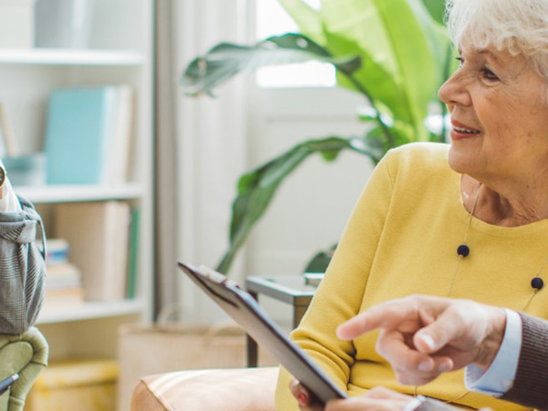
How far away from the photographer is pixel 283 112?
3788 mm

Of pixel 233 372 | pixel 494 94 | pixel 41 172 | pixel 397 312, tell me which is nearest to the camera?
pixel 397 312

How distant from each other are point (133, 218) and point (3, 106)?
49 cm

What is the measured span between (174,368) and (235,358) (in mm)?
167

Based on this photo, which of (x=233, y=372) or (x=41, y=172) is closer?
(x=233, y=372)

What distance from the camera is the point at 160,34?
3925 mm

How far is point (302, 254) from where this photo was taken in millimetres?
3786

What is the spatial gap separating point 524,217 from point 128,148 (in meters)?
2.16

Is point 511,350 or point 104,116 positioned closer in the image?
point 511,350

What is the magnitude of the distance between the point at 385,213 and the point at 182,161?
2004mm

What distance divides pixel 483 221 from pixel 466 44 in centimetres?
25

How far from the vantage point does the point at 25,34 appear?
11.7 ft

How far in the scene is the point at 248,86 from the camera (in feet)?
12.6

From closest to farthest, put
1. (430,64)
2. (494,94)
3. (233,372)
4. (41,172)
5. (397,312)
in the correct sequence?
(397,312) → (494,94) → (233,372) → (430,64) → (41,172)

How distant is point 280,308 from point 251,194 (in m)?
0.71

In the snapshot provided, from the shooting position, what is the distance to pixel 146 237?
149 inches

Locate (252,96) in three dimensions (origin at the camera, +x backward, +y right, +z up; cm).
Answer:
(-385, -6, 33)

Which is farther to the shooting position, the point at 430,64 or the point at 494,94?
the point at 430,64

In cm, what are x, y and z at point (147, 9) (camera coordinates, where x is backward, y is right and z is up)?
(-373, -37, 57)

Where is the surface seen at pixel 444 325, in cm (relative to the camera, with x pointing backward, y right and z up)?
(-140, 19, -13)

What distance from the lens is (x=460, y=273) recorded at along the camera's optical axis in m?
1.78

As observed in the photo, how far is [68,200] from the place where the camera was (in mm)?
3638

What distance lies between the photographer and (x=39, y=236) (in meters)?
2.05
